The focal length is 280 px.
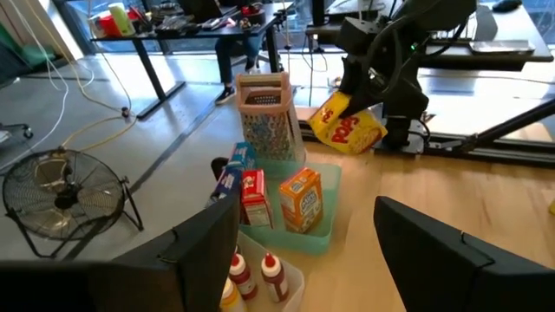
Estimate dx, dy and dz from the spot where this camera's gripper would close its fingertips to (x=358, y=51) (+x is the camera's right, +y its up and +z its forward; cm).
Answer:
(9.7, 16.5, 27.0)

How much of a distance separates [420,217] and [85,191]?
73.57 inches

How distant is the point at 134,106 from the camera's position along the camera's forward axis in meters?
3.052

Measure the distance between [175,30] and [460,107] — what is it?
6.638 ft

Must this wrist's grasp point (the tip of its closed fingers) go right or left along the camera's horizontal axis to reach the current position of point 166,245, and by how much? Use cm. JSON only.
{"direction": "left", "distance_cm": 3.7}

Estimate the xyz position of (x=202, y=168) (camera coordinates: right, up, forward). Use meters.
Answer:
(-0.584, -0.072, 2.115)

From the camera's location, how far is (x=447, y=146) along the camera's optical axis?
665 mm

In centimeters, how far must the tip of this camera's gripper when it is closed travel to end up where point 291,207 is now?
39.2

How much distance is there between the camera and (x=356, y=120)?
45.8 centimetres

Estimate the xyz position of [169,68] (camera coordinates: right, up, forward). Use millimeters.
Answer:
(-1494, 1219, 3779)

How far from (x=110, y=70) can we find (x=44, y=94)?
2.810 ft

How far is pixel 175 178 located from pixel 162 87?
147.3 cm

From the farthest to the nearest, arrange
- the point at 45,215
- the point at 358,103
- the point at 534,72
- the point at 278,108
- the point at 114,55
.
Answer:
the point at 114,55
the point at 534,72
the point at 45,215
the point at 278,108
the point at 358,103

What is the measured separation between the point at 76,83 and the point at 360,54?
178.47 inches

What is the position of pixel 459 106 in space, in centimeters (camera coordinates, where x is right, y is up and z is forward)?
(52.7, 15.6, 81.9)

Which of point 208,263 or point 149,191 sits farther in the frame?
point 149,191

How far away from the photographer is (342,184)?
0.650 meters

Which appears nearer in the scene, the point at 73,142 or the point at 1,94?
the point at 73,142

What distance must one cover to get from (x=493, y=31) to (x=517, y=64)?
202 millimetres

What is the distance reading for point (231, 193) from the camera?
0.494 metres

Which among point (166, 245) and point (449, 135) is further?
point (449, 135)

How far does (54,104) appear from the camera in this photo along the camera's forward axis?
334.4 cm

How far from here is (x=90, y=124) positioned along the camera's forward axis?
2.857 meters

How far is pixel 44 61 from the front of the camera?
4.257 metres

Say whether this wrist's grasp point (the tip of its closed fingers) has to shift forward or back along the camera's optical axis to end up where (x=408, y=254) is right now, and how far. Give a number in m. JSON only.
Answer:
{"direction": "back", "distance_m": 0.027}

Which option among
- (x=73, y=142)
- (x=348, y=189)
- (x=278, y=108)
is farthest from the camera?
(x=73, y=142)

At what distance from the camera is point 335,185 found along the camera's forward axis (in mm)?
615
